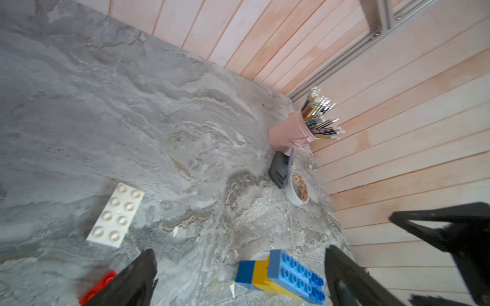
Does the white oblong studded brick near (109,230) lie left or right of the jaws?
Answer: Left.
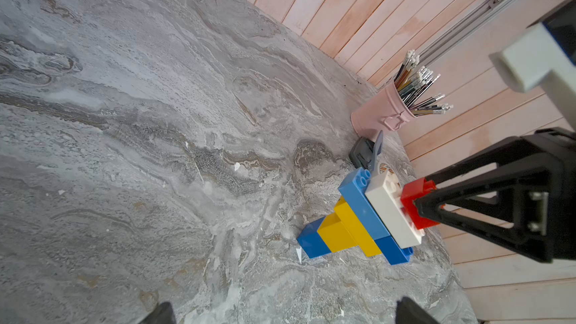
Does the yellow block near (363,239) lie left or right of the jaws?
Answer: Right.
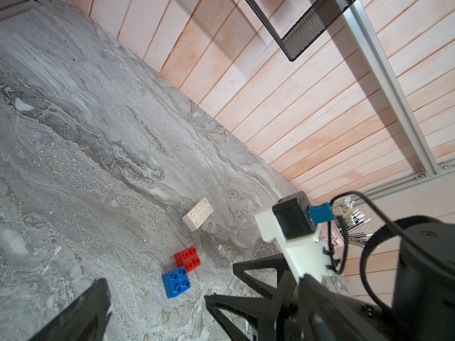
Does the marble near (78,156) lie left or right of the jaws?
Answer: Left.
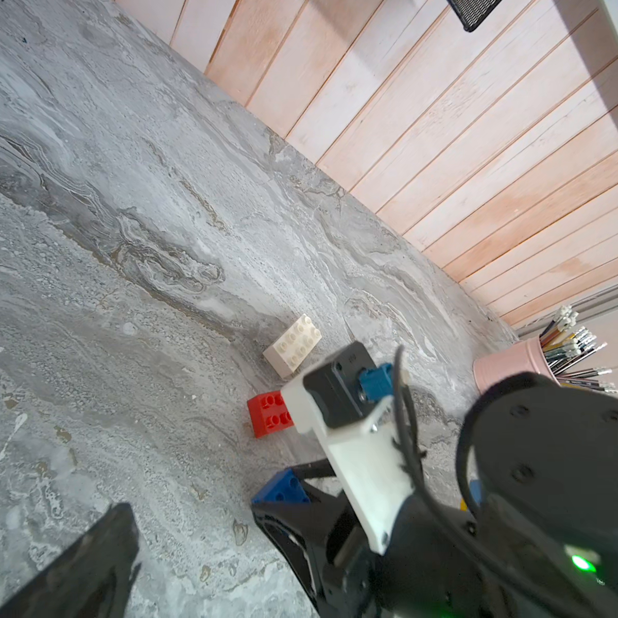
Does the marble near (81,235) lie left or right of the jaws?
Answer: Left.
